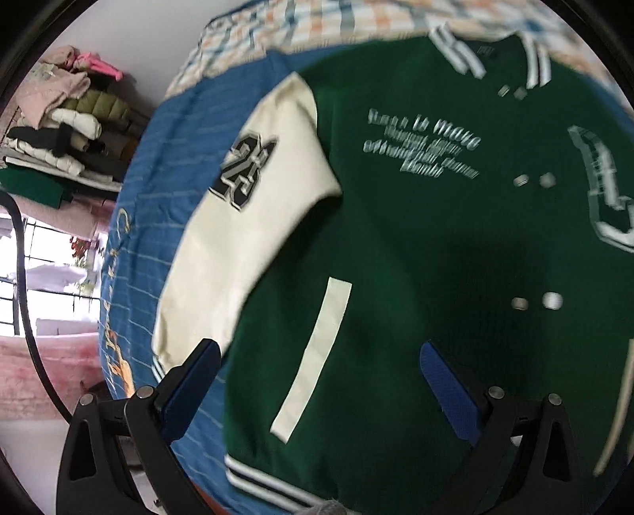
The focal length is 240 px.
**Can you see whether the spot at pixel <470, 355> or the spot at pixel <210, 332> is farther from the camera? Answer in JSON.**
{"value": "spot at pixel <210, 332>"}

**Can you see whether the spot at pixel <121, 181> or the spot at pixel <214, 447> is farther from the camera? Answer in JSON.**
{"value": "spot at pixel <121, 181>"}

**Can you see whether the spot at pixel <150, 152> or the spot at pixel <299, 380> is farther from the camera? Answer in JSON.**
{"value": "spot at pixel <150, 152>"}

